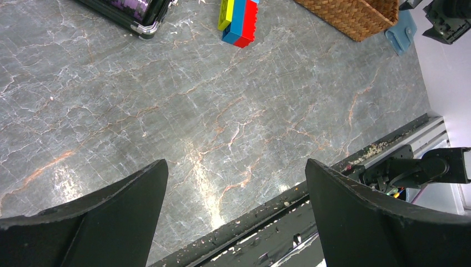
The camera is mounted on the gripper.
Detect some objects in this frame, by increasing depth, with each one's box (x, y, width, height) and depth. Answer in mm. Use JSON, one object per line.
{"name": "blue toy block", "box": [222, 0, 24, 44], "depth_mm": 349}
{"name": "red toy block", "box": [234, 0, 24, 48], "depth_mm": 359}
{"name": "brown woven basket", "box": [294, 0, 105, 42], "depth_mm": 457}

